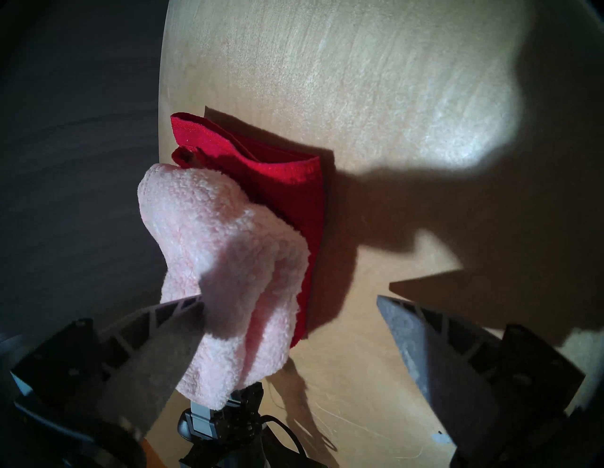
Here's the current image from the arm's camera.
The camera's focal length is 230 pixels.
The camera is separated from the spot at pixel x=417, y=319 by 8 centimetres.
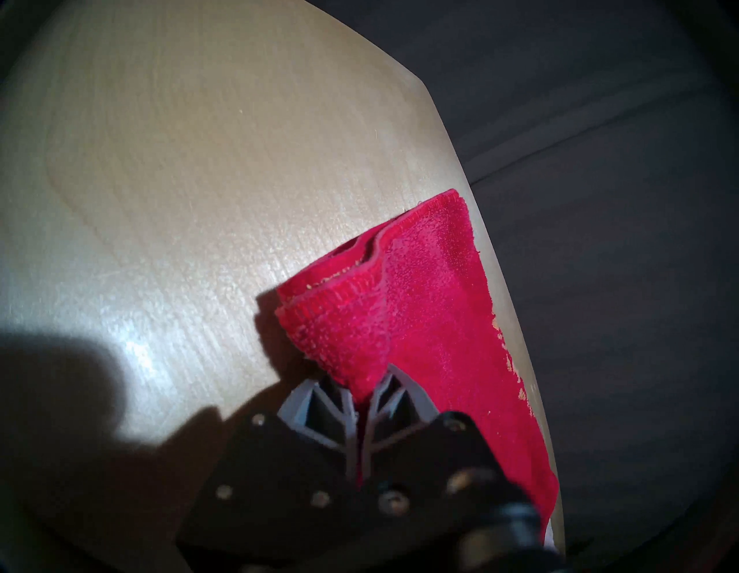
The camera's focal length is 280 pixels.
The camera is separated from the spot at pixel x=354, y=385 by 10 centimetres.
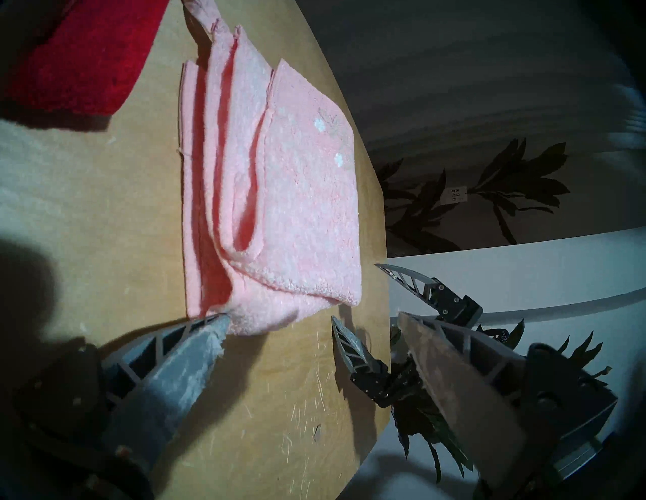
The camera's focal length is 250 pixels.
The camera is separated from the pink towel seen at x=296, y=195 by 16 centimetres.
